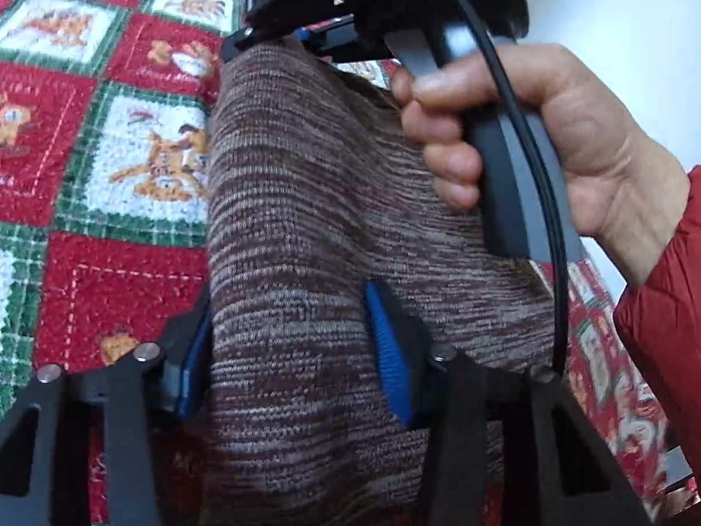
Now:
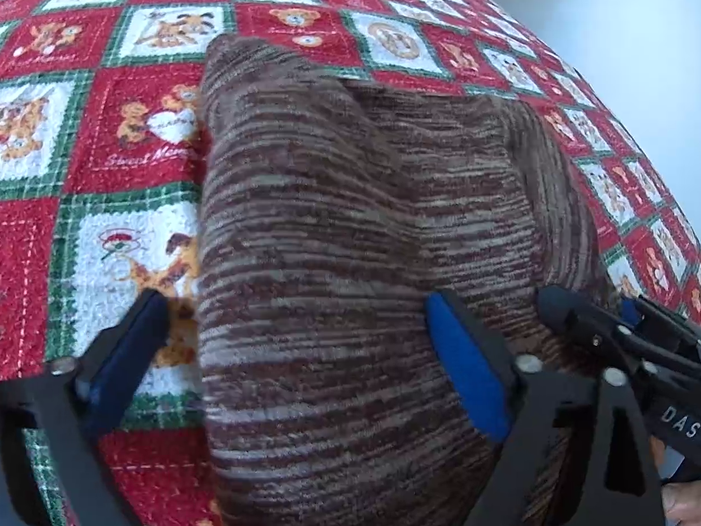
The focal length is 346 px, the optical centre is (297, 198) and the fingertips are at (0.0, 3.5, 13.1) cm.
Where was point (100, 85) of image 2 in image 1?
[137, 22]
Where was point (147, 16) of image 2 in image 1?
out of view
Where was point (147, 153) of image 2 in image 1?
[170, 74]
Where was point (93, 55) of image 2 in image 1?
[132, 0]
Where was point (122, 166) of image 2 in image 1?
[150, 76]
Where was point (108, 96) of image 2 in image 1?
[143, 31]
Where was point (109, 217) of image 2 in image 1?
[137, 101]
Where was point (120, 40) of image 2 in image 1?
out of view
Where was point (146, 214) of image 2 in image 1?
[166, 107]
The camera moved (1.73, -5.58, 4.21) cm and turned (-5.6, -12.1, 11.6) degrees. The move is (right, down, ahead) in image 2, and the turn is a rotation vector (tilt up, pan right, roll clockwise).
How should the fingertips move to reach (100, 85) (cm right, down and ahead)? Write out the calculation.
Match in image 1: (137, 22)
Lens distortion: too large to triangulate
Depth ~ 15.8 cm
Right of the camera ~ -10.6 cm
Down from the camera ~ -6.1 cm
From the fingertips = (right, down, depth) - fingertips = (-10.6, -6.1, 15.8) - (0.0, 3.5, 13.1) = (-10.6, -9.6, 2.7) cm
Would the fingertips close on that exact spot? no
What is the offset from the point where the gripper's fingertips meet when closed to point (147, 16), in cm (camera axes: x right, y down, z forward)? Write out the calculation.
Match in image 1: out of view, so can't triangulate
Depth ~ 21.1 cm
Right of the camera ~ -11.0 cm
Down from the camera ~ -13.3 cm
From the fingertips = (right, down, depth) - fingertips = (-11.0, -13.3, 21.1) - (0.0, 3.5, 13.1) = (-11.0, -16.8, 8.0) cm
Would the fingertips close on that exact spot? no
